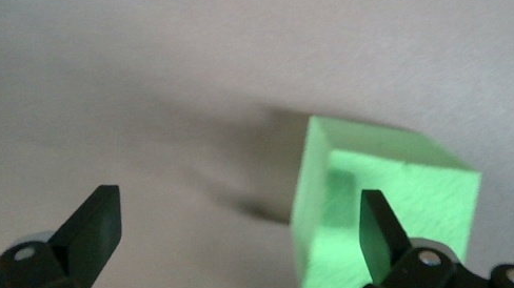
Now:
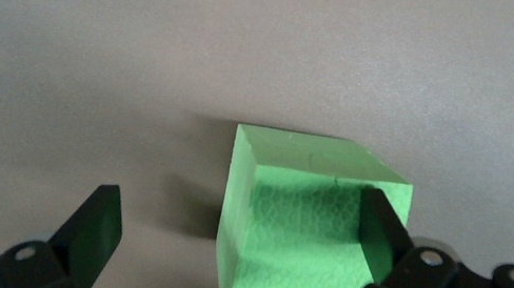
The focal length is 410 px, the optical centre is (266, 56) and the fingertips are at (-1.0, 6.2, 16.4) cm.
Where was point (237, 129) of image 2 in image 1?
[309, 120]
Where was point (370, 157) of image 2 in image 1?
[438, 146]
